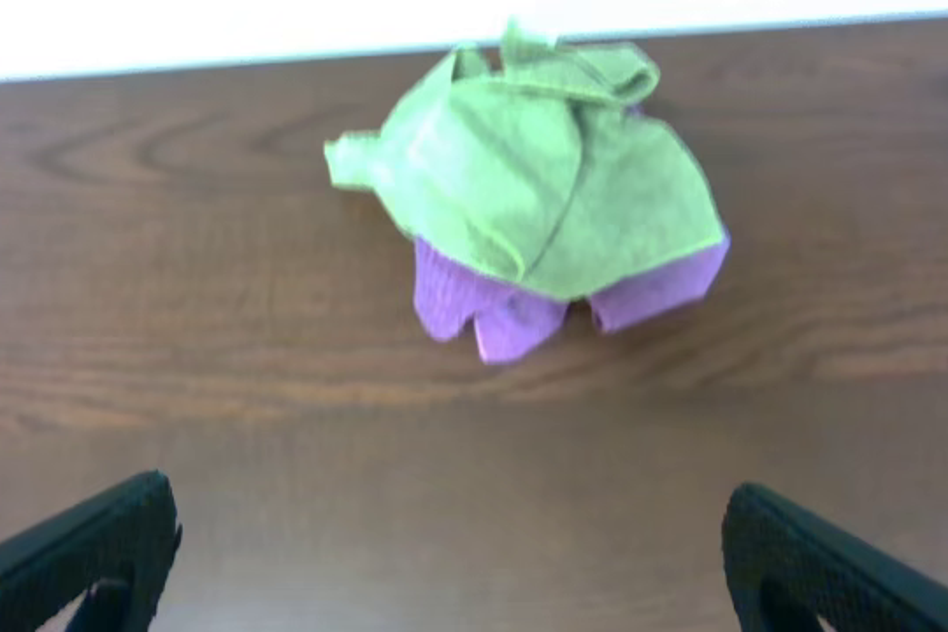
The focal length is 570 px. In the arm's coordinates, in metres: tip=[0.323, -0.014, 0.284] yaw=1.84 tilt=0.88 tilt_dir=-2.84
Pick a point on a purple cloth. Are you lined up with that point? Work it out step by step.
Purple cloth: at (518, 316)
Going straight down, the gripper lands at: (468, 570)
Gap right in the image ≈ 0.036 m
Gap up in the image ≈ 0.155 m
Image right, in the arm's axes = (cos(yaw), sin(yaw)) = (cos(1.84), sin(1.84)) = (-0.266, 0.964)
Image up, in the arm's axes = (-sin(yaw), cos(yaw)) = (-0.964, -0.266)
Move = gap right × image right + gap up × image up = 0.036 × (-0.266, 0.964) + 0.155 × (-0.964, -0.266) = (-0.159, -0.007) m
Goal = tip + move = (0.323, -0.014) + (-0.159, -0.007) = (0.164, -0.021) m
Length of the move = √((-0.159)² + (-0.007)²) = 0.159 m
Lined up (within 0.02 m)? 0.159 ≥ 0.02, so no
